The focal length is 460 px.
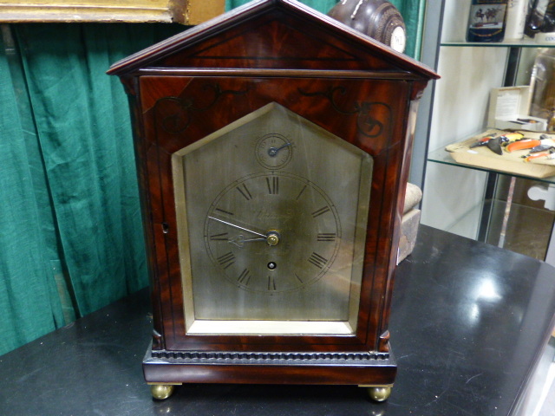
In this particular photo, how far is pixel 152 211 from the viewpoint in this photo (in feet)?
2.04

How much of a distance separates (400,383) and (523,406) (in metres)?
0.24

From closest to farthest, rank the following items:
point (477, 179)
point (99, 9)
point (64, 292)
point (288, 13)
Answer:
point (288, 13), point (99, 9), point (64, 292), point (477, 179)

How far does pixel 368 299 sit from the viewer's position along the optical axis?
0.67m

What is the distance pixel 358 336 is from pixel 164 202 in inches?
13.5

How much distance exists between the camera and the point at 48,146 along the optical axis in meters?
0.82

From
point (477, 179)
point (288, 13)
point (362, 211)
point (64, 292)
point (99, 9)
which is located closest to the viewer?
point (288, 13)

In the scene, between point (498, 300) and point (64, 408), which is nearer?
point (64, 408)

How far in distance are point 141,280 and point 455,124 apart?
1.15 metres

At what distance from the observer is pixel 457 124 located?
1.59 metres

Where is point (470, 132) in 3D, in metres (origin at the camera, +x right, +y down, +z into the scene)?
(0.68, -0.27, 1.63)

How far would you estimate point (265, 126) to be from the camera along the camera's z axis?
600mm

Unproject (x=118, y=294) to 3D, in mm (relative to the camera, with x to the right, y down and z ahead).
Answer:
(-341, 185, 994)

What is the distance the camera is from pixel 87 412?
0.67 m

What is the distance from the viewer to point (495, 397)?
0.71 m

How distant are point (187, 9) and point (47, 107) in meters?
0.31

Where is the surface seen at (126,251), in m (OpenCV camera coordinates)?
(-0.32, 0.09, 0.98)

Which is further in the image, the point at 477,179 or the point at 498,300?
the point at 477,179

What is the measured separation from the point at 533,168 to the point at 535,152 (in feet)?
0.26

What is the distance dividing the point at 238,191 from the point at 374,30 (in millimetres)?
373

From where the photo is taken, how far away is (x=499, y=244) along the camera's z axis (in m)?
1.80

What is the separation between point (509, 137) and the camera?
1.51 meters

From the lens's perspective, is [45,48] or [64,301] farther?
[64,301]
